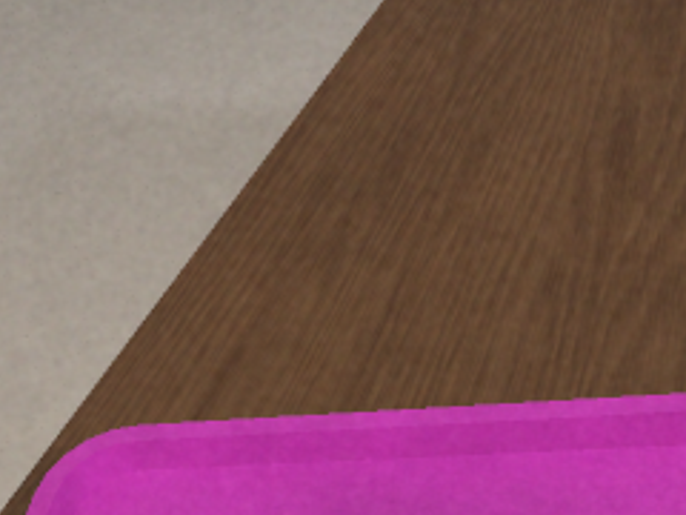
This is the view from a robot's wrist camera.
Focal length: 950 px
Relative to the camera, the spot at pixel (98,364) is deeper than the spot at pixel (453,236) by 103.2 centimeters.
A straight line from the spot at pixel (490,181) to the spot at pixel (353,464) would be 12.4 centimeters long.
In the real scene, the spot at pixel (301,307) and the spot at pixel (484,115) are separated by 11.4 centimeters, point to point.
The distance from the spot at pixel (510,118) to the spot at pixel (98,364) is 107.8 centimeters.
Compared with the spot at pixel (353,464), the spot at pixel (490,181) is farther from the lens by 9.3 centimeters.
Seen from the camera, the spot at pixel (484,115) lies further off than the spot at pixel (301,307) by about 7.3 centimeters.
